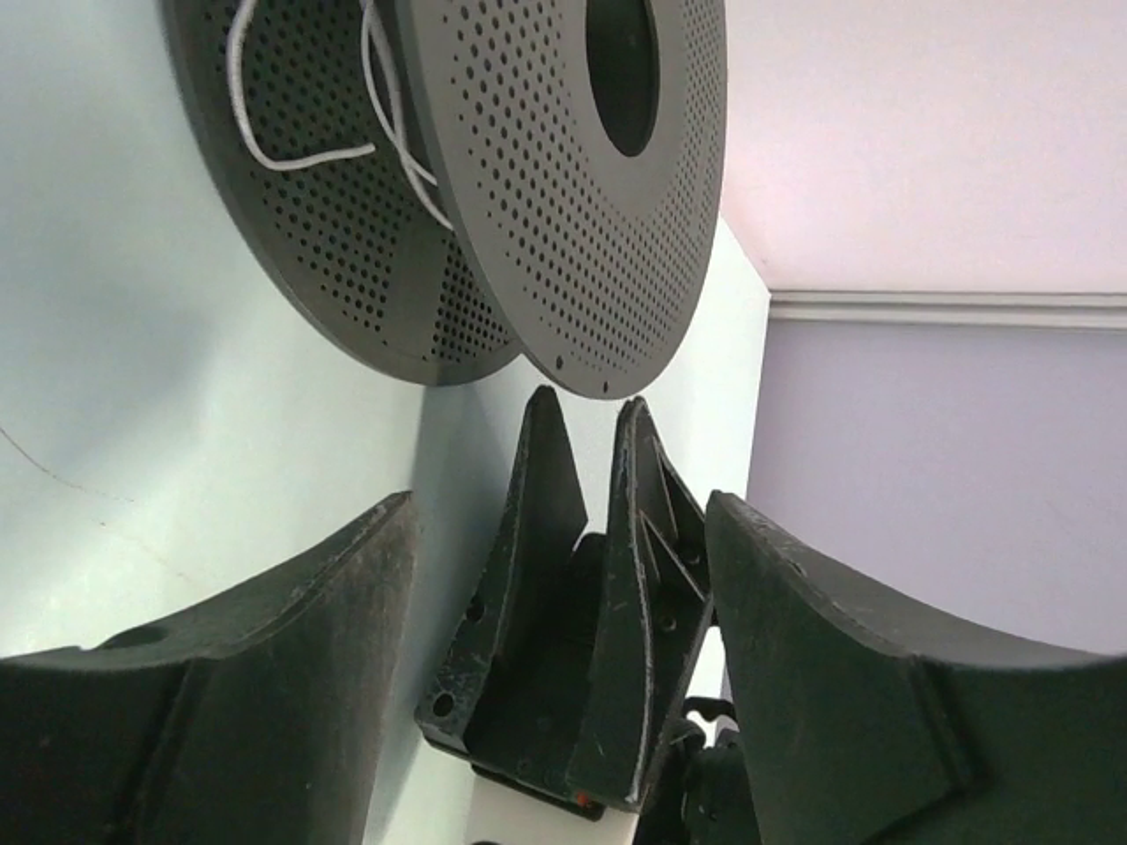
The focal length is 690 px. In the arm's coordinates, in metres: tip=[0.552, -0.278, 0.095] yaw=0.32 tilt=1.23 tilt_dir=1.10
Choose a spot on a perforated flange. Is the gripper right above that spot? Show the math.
Perforated flange: pixel (342, 233)
Going straight down, the gripper lands at: (303, 475)
Offset right in the picture ≈ 0.015 m
Offset up in the picture ≈ 0.065 m
Picture right, in the arm's axes = (cos(yaw), sin(yaw)) = (cos(0.32), sin(0.32)) = (0.949, 0.315)
Picture up, in the arm's axes = (-sin(yaw), cos(yaw)) = (-0.315, 0.949)
Move = offset right × picture right + offset up × picture up = 0.015 × (0.949, 0.315) + 0.065 × (-0.315, 0.949) = (-0.006, 0.066) m
New position = tip + move = (0.552, -0.278) + (-0.006, 0.066) = (0.546, -0.212) m
Length of the move = √((-0.006)² + 0.066²) = 0.066 m
Lined up (within 0.02 m)? 0.066 ≥ 0.02, so no
